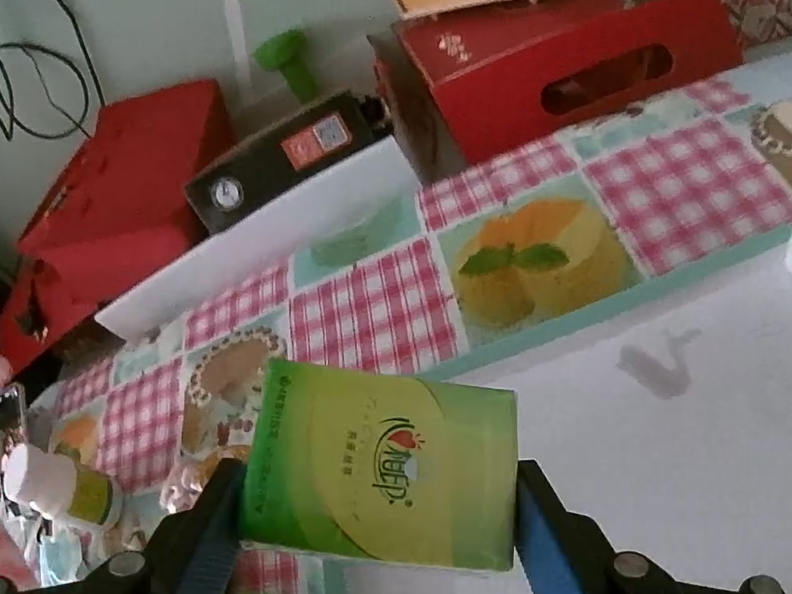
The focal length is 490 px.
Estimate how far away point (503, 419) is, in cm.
11.2
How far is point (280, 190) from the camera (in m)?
0.428
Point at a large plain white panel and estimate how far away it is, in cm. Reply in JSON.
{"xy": [684, 452], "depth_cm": 19.3}
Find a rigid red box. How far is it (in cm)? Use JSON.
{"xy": [563, 67], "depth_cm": 37.5}
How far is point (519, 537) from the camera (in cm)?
10.2
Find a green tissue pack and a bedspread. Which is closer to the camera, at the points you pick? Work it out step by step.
Green tissue pack: at (384, 464), depth: about 10.6 cm
Bedspread: at (364, 308), depth: about 34.9 cm
Comparison: 10.6 < 34.9
Answer: green tissue pack
